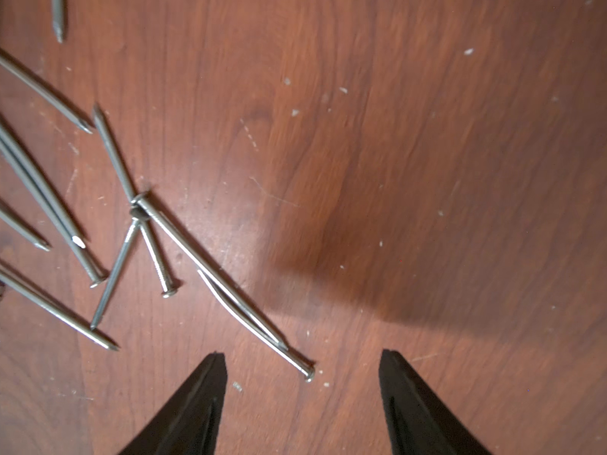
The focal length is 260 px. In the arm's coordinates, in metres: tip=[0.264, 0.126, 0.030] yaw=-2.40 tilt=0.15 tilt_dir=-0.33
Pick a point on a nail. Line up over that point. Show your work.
Nail: at (19, 286)
Where the gripper would land: (309, 327)
Error right in the picture ≈ -0.138 m
Error up in the picture ≈ 0.011 m
Picture right, in the arm's axes = (cos(yaw), sin(yaw)) = (cos(-2.40), sin(-2.40)) = (-0.737, -0.675)
Picture up, in the arm's axes = (-sin(yaw), cos(yaw)) = (0.675, -0.737)
Move = error right × picture right + error up × picture up = -0.138 × (-0.737, -0.675) + 0.011 × (0.675, -0.737) = (0.109, 0.085) m
Goal = tip + move = (0.264, 0.126) + (0.109, 0.085) = (0.373, 0.211) m
Distance to move = √(0.109² + 0.085²) = 0.138 m
Lined up before moving (within 0.02 m)? 0.138 ≥ 0.02, so no
